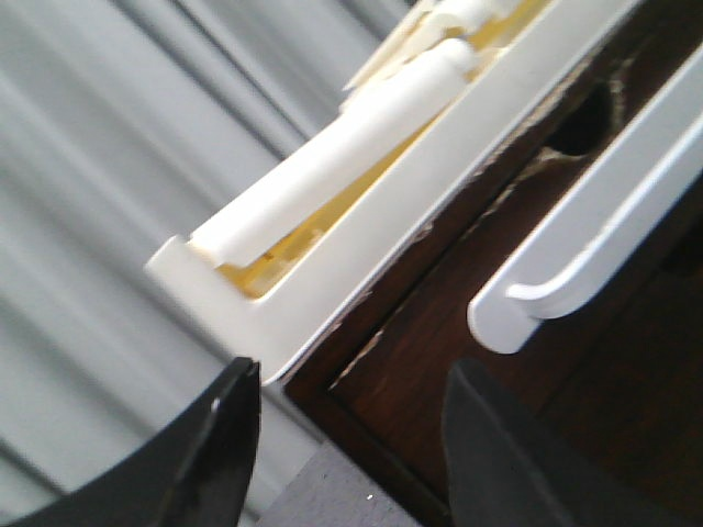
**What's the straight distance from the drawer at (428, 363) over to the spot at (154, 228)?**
55.0 centimeters.

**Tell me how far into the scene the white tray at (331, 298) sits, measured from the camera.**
22.1 centimeters.

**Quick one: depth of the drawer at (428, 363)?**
22.2 centimeters.

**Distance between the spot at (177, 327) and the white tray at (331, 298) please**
53.7 centimeters.

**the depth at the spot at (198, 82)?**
71.1 centimeters.

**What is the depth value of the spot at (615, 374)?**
23.9 centimeters.

